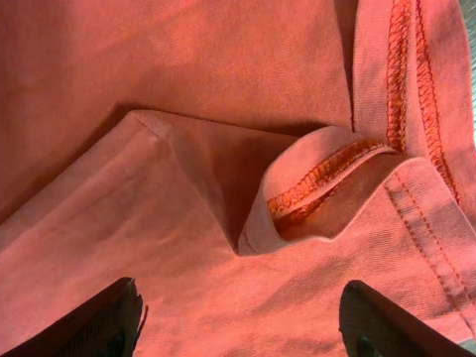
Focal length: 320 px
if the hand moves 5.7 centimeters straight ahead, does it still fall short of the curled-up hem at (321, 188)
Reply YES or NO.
NO
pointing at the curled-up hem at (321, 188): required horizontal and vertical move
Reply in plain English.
3.0 centimeters to the right and 1.9 centimeters up in the gripper's own frame.
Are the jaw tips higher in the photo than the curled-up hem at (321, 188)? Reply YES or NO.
NO.
